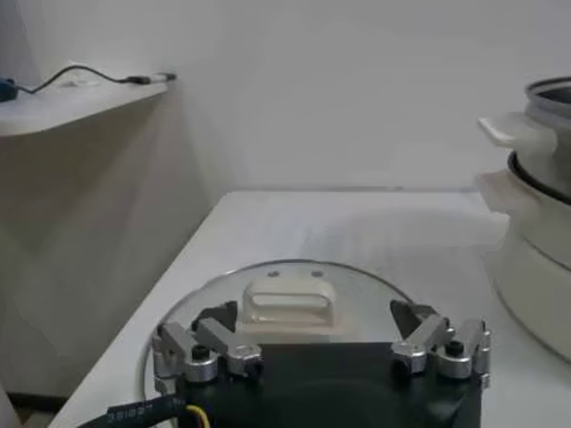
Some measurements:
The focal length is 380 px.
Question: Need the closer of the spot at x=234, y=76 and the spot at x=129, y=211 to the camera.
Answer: the spot at x=234, y=76

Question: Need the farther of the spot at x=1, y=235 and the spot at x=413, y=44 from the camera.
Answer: the spot at x=1, y=235

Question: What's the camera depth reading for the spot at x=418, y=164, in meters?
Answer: 0.701 m

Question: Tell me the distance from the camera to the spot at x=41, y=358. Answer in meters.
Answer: 1.108 m

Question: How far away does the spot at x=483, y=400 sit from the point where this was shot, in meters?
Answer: 0.313 m

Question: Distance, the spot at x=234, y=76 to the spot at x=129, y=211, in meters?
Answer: 0.378 m

